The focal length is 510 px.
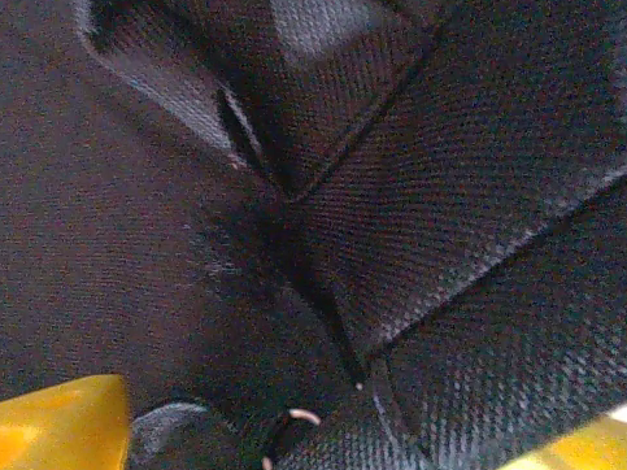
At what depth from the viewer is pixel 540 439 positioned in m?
0.058

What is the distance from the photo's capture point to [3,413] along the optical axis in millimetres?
72

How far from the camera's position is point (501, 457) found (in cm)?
5.9

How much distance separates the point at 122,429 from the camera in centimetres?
8.9

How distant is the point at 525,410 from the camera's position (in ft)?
0.186

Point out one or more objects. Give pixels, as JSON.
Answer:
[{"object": "small metal ring", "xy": [290, 434]}]

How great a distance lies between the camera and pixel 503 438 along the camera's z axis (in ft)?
0.190

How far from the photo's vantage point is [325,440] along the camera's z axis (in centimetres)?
7.4
